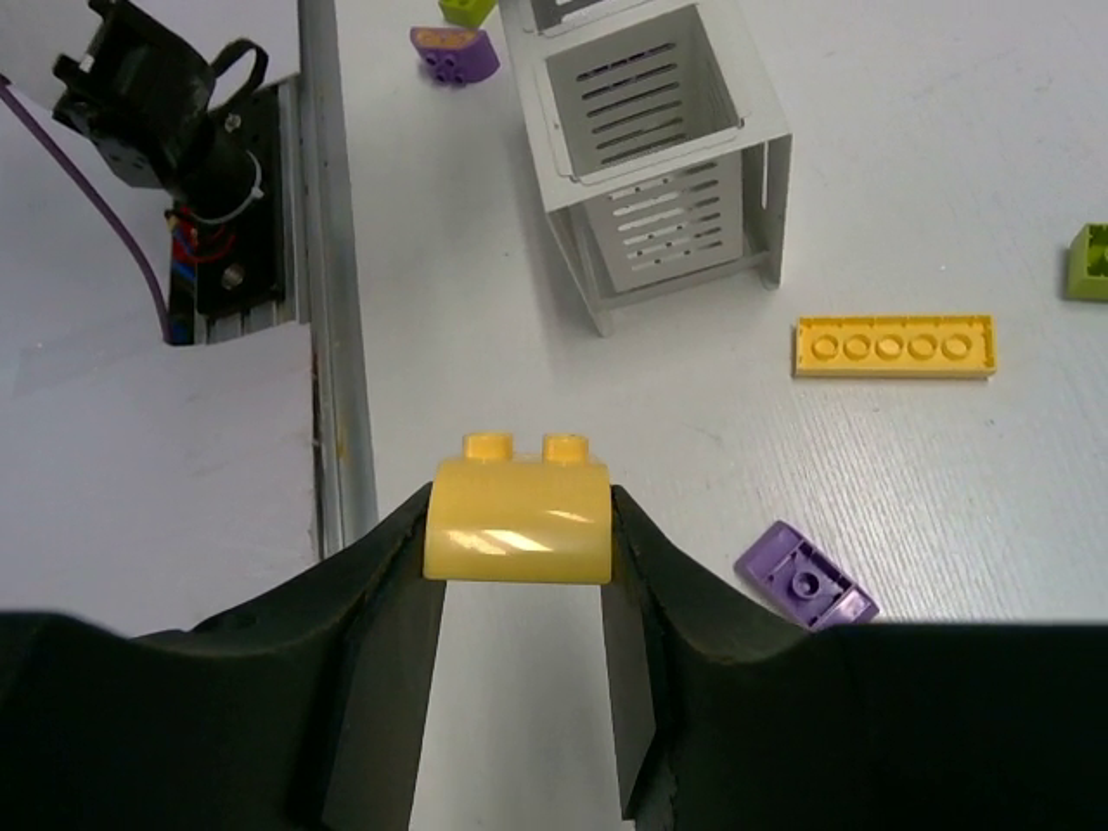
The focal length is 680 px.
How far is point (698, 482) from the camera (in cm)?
37.2
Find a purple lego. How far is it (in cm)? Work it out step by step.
Position in the image: (459, 56)
Edges: (420, 55), (497, 59)
Size in the image = sqrt((497 - 420)^2 + (59 - 55)^2) = 77 px
True size: about 5.8 cm
Distance from the camera = focal length * true size / size in the image = 680 * 5.8 / 77 = 51.2 cm
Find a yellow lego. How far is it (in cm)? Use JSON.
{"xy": [837, 347], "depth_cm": 36.4}
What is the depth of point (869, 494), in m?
0.345
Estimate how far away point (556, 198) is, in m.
0.295
